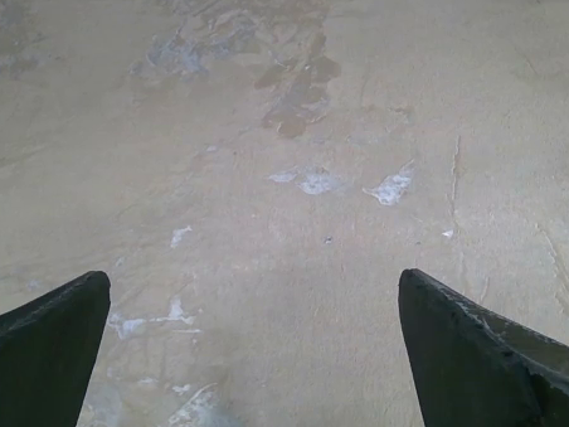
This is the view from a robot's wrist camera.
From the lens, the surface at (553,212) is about 23 centimetres away.
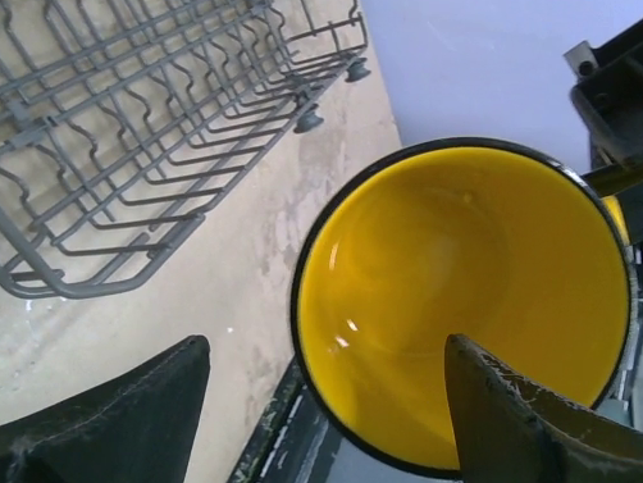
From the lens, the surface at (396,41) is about 81 centimetres away.
